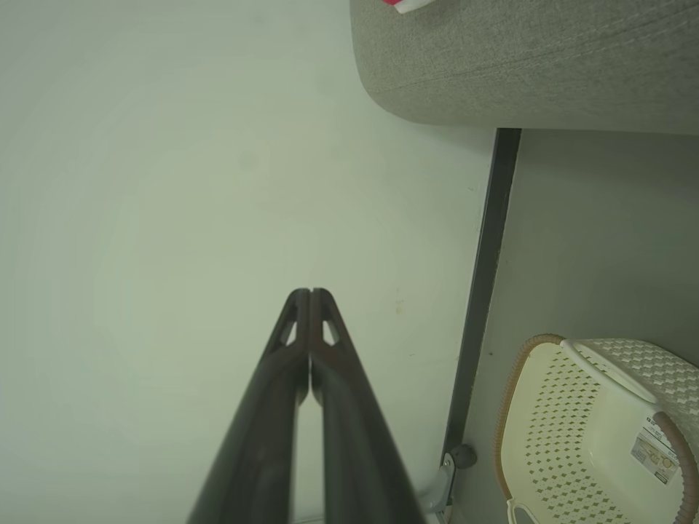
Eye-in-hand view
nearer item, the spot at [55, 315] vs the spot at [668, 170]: spot at [668, 170]
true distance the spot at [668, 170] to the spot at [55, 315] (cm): 91.5
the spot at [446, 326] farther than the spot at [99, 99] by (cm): 30.2
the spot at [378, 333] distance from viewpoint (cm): 76.4
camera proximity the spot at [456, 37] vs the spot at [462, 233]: spot at [456, 37]
